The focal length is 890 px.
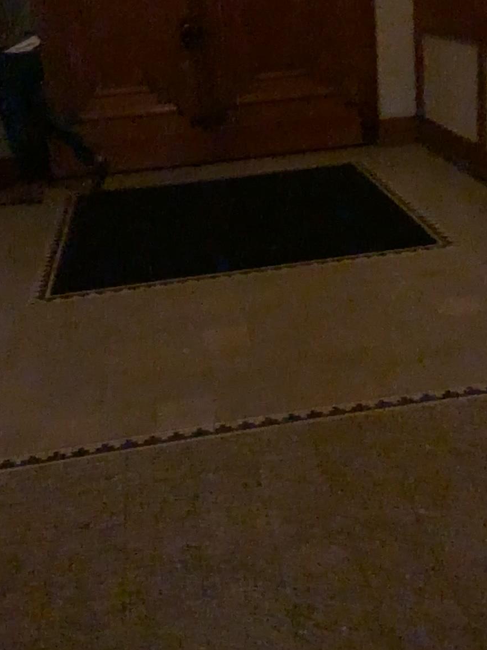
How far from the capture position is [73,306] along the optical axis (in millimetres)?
4191

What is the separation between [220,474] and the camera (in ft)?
9.09

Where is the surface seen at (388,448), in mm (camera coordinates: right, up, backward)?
(453, -386, -2796)

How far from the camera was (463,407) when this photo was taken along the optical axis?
2.98 metres

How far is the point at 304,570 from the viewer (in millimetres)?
2312

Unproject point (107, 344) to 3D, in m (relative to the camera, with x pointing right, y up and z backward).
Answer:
(-0.57, -0.08, -3.77)

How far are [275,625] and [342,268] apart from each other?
2.41 metres

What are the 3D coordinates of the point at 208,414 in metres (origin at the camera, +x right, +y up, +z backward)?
(-0.12, -0.31, -3.13)

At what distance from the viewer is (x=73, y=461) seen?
293 cm

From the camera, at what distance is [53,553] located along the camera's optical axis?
249cm

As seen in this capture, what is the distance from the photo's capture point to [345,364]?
3.36 meters

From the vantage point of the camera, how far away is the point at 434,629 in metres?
2.07

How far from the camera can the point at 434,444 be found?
9.14 ft
